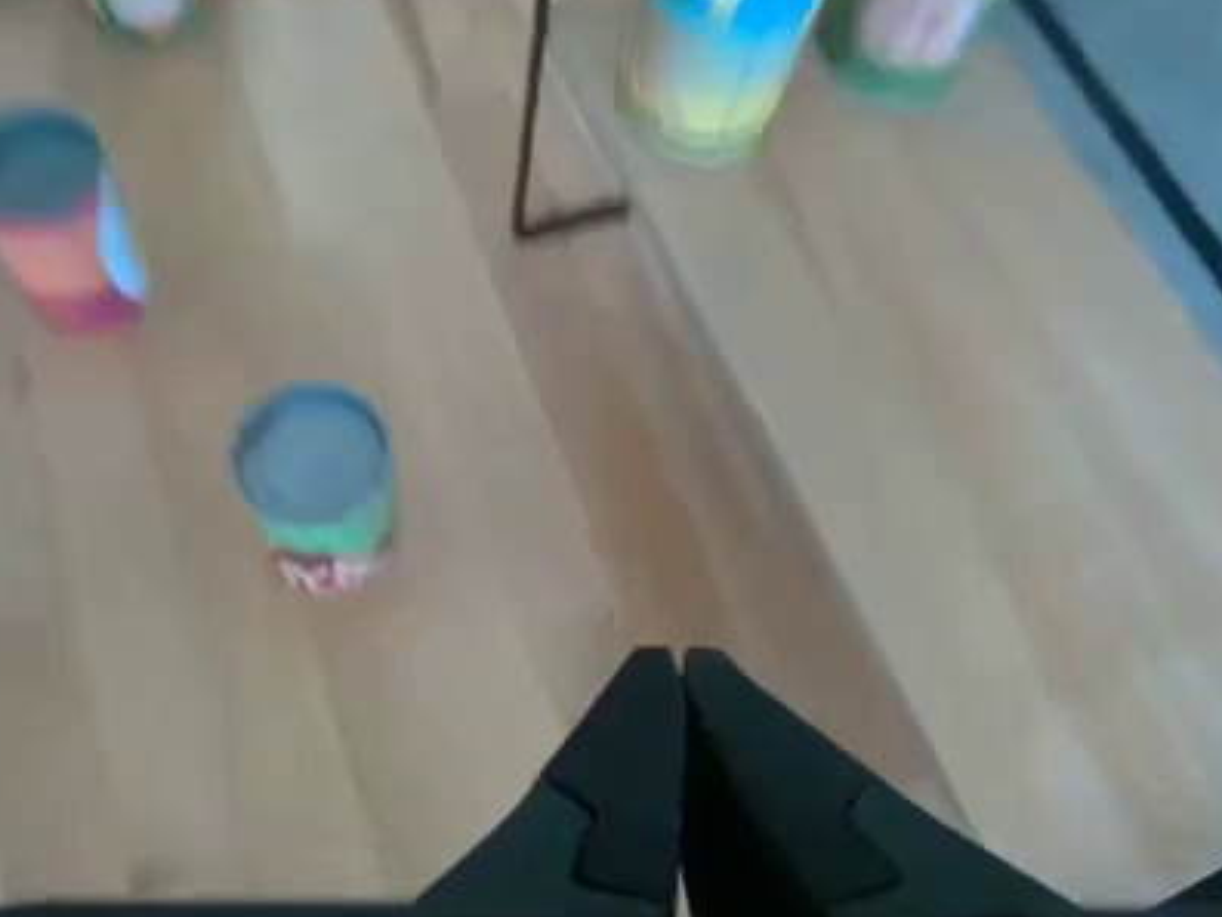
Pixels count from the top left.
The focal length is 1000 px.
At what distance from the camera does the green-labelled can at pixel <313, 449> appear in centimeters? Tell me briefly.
Approximately 40.2 cm.

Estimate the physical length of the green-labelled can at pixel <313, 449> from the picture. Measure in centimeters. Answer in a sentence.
I'd say 9.2 cm.

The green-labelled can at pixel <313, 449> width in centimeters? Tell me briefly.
About 5.8 cm, judging by the image.

